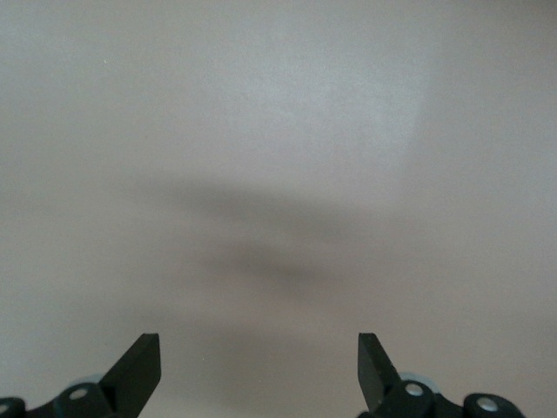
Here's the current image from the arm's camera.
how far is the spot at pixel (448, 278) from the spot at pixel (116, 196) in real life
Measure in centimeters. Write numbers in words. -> Forty-five centimetres
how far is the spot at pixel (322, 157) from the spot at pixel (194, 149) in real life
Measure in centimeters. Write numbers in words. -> Sixteen centimetres
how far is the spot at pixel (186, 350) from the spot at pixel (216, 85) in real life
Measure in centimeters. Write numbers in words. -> Thirty-six centimetres
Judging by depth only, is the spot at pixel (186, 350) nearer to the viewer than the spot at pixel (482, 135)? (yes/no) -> No
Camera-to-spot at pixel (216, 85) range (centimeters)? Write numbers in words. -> Forty centimetres
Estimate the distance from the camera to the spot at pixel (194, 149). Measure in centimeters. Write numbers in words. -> Forty-two centimetres
